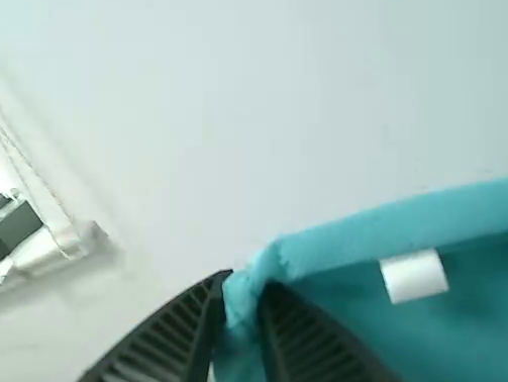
Q: I need the actual distance from the point at <359, 143> to the point at <230, 112>, not the on-screen one.
A) 8 cm B) 16 cm
A: B) 16 cm
Q: does the camera sit more than 100 cm from the point at <315, 211>
A) No B) Yes
A: A) No
Q: I want to know how far the point at <315, 211> is from the point at <295, 303>.
A) 49 cm B) 179 cm C) 93 cm D) 344 cm
A: A) 49 cm
Q: How far away from the viewer does the point at <74, 353> sit?
A) 54 cm B) 76 cm C) 27 cm D) 38 cm
A: B) 76 cm
Q: What is the distance between the camera and the point at <282, 338>?
A) 32 cm B) 18 cm C) 10 cm
A: C) 10 cm
Q: How far does the camera sit from the point at <359, 143>?
A) 89 cm B) 55 cm
A: B) 55 cm
Q: Relative to the camera, is the point at <295, 303> farther off than the point at <230, 112>?
A) Yes B) No
A: B) No
